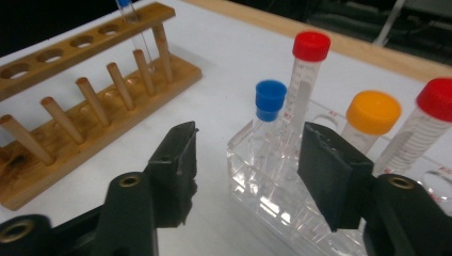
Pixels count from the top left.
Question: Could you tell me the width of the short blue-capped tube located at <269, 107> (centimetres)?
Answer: 1.4 centimetres.

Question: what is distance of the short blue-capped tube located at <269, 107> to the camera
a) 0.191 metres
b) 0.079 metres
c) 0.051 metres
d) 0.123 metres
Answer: d) 0.123 metres

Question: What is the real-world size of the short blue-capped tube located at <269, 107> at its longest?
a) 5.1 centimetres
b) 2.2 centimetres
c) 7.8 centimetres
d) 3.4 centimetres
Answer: b) 2.2 centimetres

